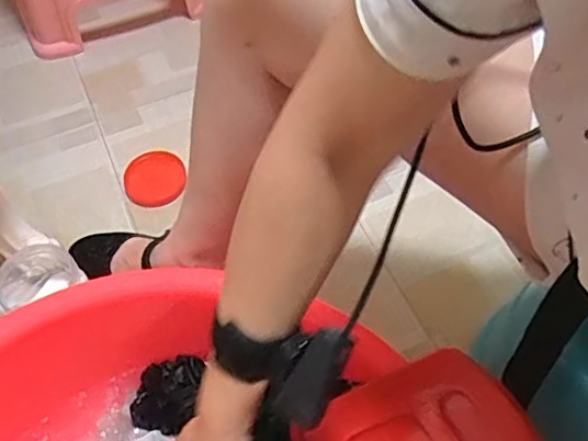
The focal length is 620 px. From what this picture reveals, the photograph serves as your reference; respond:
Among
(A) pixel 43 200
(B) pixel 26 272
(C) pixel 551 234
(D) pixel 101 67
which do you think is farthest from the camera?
(D) pixel 101 67

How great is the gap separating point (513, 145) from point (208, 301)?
339 millimetres

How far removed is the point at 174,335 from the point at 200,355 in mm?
41

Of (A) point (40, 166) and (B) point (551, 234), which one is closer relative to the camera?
(B) point (551, 234)

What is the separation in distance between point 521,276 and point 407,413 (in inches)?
15.62

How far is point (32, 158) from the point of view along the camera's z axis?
0.98 m

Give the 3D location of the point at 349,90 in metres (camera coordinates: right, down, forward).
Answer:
(0.030, -0.072, 0.342)

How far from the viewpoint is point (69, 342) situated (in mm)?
649

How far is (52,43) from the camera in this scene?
1.12 m

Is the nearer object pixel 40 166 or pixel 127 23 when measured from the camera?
pixel 40 166

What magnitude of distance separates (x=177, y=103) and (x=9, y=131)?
284 millimetres

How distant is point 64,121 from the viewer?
1029 mm

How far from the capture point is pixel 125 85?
42.04 inches

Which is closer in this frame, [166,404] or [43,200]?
[166,404]

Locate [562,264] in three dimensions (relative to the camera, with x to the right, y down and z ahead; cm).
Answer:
(21.1, 3.5, 50.2)

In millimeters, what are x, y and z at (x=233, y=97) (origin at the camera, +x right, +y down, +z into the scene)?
(-53, -107, 532)

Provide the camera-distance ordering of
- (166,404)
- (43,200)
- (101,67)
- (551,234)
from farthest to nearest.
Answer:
(101,67)
(43,200)
(166,404)
(551,234)

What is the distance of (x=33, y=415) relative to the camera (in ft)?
2.21

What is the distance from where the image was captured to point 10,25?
1239mm

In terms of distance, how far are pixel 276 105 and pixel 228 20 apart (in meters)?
0.08

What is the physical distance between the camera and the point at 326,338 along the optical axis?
42.5 cm

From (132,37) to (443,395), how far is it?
88.8 cm

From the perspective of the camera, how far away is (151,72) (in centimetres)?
107.8
